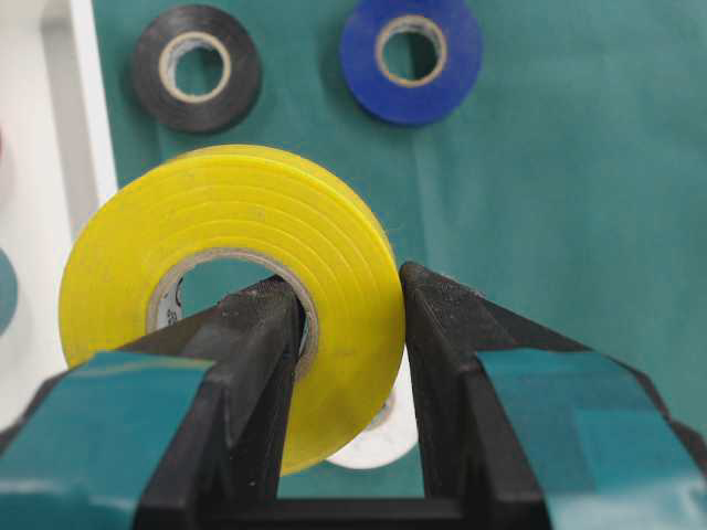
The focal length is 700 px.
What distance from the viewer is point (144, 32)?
1.235ft

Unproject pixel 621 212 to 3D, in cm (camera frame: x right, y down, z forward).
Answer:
(15.0, -2.9, 39.3)

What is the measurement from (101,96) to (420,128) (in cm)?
17.1

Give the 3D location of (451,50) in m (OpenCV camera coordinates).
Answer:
(0.053, -0.114, 0.375)

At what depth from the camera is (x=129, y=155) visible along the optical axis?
39.7 centimetres

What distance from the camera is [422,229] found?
39.5 centimetres

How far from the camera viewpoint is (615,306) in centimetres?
39.3

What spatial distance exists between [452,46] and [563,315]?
0.921 feet

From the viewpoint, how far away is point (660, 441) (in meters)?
0.087

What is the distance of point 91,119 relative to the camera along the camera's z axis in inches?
13.85

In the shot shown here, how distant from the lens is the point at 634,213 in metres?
0.393

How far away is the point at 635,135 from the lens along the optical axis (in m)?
0.393

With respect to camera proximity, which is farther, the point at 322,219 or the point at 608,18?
the point at 608,18

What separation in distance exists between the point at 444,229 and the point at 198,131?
146 millimetres

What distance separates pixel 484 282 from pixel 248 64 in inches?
6.92

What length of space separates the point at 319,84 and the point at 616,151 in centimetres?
17.0

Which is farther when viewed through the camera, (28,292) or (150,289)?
(28,292)

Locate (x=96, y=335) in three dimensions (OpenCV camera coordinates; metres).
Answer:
(-0.042, 0.012, 0.116)

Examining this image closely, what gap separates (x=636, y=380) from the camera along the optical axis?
0.096 m

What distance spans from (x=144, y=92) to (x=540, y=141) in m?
0.219
